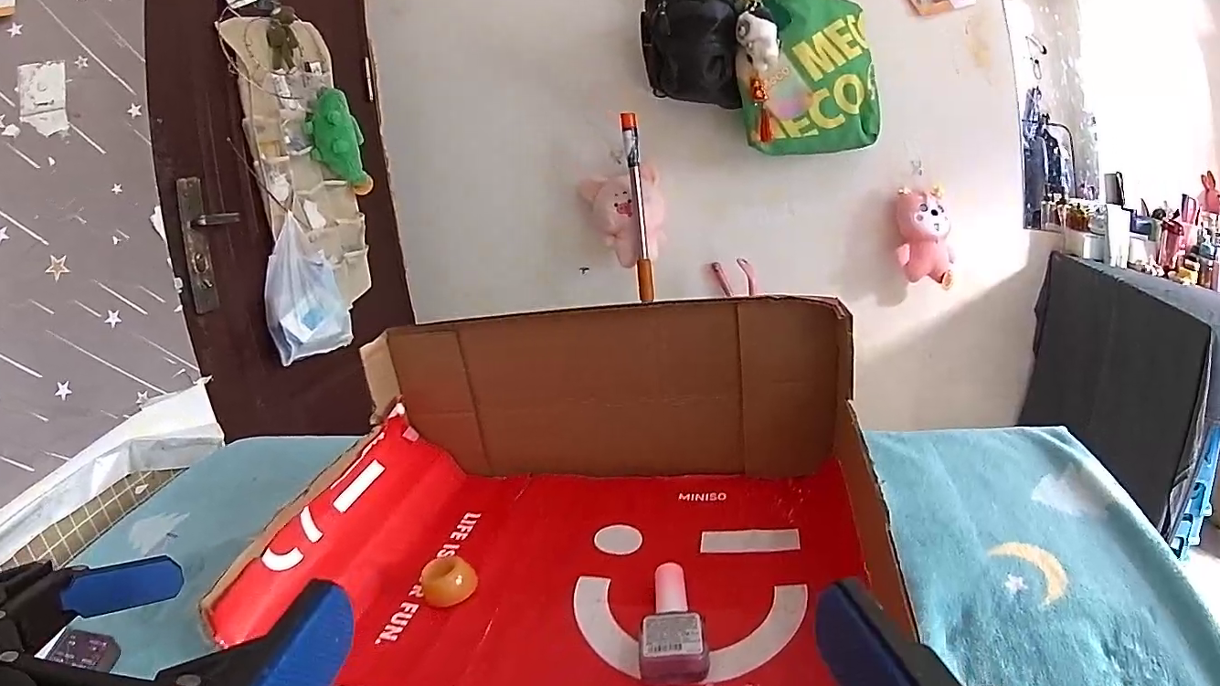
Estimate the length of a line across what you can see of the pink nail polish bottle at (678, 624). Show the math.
Actual size ≈ 3.1 cm
Endpoints: (642, 624), (703, 624)
Apparent size = 703 − 642 = 61 px
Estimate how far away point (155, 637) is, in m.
0.313
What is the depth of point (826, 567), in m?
0.305
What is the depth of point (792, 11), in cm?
89.1
